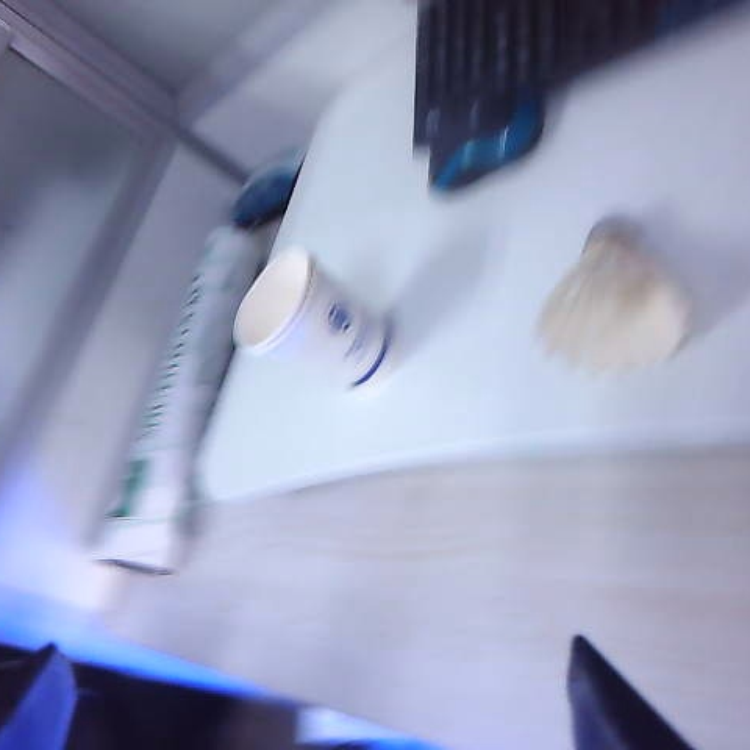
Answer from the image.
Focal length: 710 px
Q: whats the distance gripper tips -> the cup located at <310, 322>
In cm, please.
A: 34 centimetres
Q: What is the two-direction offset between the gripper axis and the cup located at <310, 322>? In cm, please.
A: 5 centimetres to the left, then 12 centimetres down
